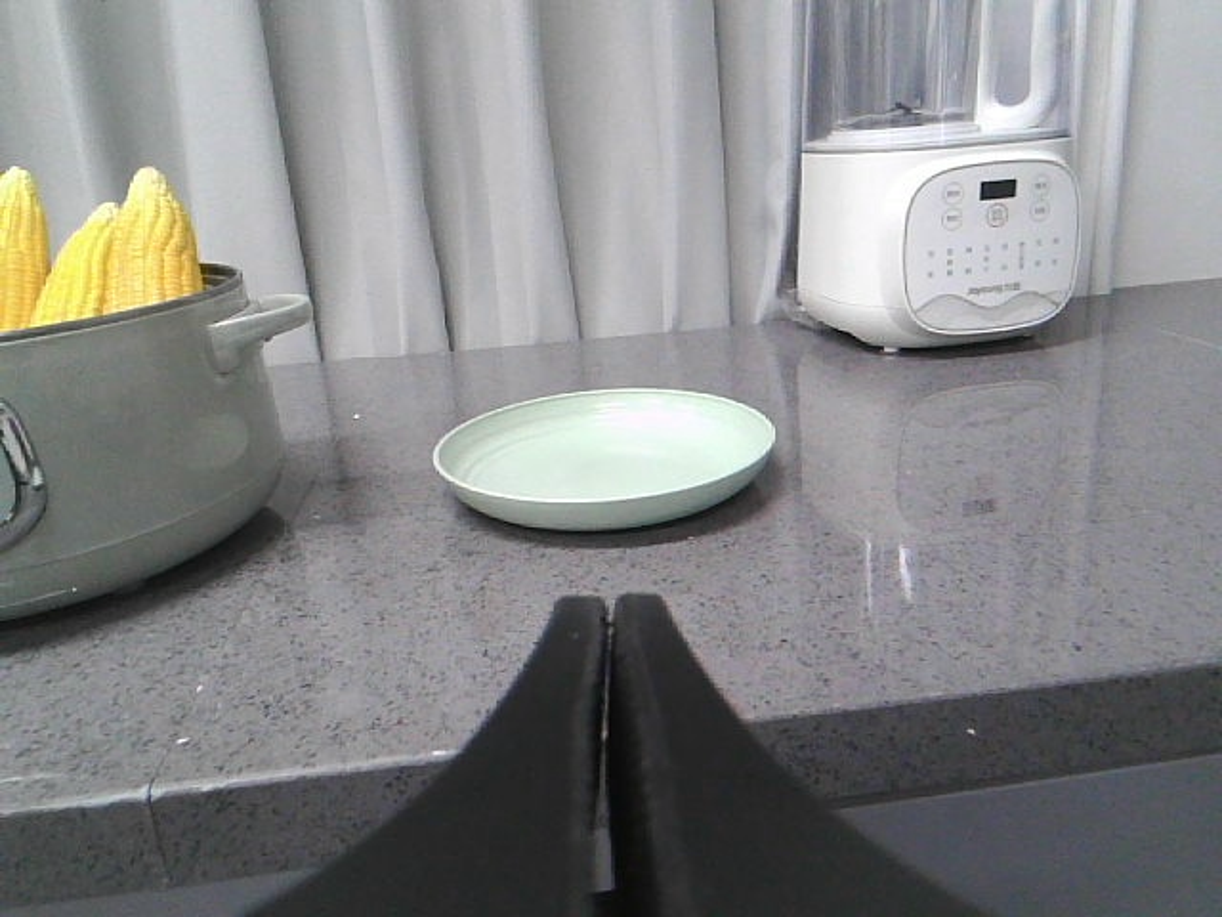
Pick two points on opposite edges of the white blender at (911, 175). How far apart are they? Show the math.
Physical span: about 21.8 cm
Opposite edges: (802, 175), (1074, 175)
Apparent span = 1074 - 802 = 272 px
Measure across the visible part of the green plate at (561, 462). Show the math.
Physical span: about 18.9 cm
Opposite edges: (438, 471), (770, 448)
Apparent span = sqrt((770 - 438)^2 + (471 - 448)^2) = 333 px
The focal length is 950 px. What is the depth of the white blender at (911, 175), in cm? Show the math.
Depth = focal length * physical span / apparent span = 950 * 21.8 / 272 = 76.1 cm
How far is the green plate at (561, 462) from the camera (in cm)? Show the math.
Depth = focal length * physical span / apparent span = 950 * 18.9 / 333 = 53.9 cm
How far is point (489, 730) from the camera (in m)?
0.085
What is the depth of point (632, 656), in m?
0.099
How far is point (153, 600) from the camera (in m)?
0.462
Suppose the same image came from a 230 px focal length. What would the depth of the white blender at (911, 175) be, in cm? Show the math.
Depth = focal length * physical span / apparent span = 230 * 21.8 / 272 = 18.4 cm
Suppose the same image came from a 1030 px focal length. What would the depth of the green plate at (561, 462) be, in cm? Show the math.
Depth = focal length * physical span / apparent span = 1030 * 18.9 / 333 = 58.5 cm
